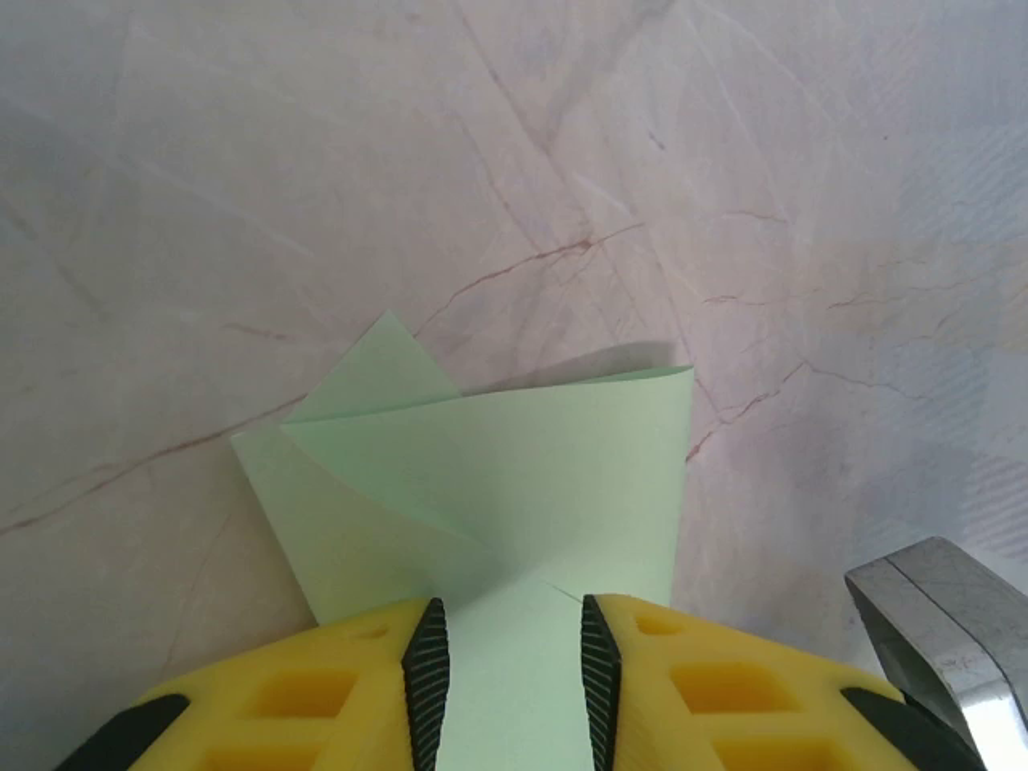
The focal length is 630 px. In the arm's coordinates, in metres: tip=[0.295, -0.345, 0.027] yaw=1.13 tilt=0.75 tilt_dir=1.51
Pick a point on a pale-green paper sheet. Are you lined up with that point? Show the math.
Pale-green paper sheet: pixel (508, 505)
Going straight down, the gripper lands at: (473, 602)
Gap right in the picture ≈ 0.006 m
Gap up in the picture ≈ 0.015 m
Picture right, in the arm's axes = (cos(yaw), sin(yaw)) = (cos(1.13), sin(1.13)) = (0.427, 0.904)
Picture up, in the arm's axes = (-sin(yaw), cos(yaw)) = (-0.904, 0.427)
Move = gap right × picture right + gap up × picture up = 0.006 × (0.427, 0.904) + 0.015 × (-0.904, 0.427) = (-0.011, 0.012) m
New position = tip + move = (0.295, -0.345) + (-0.011, 0.012) = (0.284, -0.333) m
Distance to move = √((-0.011)² + 0.012²) = 0.016 m
Lined up (within 0.02 m)? 0.016 < 0.02, so yes
